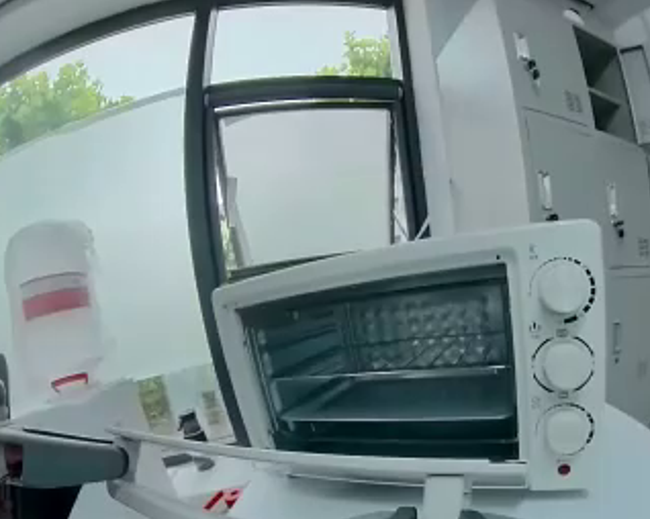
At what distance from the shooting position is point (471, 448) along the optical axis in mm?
250

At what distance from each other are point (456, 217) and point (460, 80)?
0.48m

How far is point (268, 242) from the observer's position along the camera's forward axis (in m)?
1.47

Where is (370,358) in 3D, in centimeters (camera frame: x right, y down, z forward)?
(7.8, 17.9, 54.5)

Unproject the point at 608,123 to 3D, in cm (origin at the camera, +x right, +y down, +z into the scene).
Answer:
(98.5, -61.8, 87.1)

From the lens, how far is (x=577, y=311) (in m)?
0.18

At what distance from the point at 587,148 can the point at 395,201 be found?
0.91m

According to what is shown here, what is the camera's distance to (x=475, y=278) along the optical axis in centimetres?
27.5

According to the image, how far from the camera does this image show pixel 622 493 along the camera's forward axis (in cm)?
14.4

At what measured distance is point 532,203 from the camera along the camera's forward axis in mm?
672

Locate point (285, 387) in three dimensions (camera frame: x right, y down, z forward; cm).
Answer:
(-6.2, 17.0, 41.4)

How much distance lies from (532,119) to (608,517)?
89.5cm

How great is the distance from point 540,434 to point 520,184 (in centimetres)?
69.6

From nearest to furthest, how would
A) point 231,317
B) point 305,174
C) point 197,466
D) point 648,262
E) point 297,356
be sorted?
point 231,317
point 297,356
point 648,262
point 197,466
point 305,174

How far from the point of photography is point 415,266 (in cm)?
26.5

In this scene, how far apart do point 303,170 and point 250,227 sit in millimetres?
344

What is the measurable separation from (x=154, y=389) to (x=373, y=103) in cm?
161.6

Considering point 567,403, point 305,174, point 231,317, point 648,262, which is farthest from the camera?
point 305,174

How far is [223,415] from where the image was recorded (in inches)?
51.82

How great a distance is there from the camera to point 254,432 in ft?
1.24

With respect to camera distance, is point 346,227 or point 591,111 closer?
point 591,111

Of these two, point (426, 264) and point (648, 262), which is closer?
point (426, 264)

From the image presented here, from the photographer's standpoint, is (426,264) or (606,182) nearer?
(426,264)
